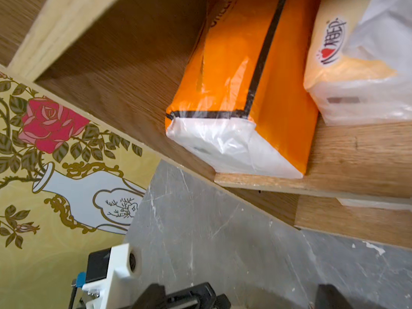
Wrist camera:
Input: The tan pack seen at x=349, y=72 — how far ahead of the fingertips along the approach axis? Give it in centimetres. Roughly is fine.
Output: 7 cm
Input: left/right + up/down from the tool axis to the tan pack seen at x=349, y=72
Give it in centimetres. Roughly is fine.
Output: 6 cm right and 6 cm up
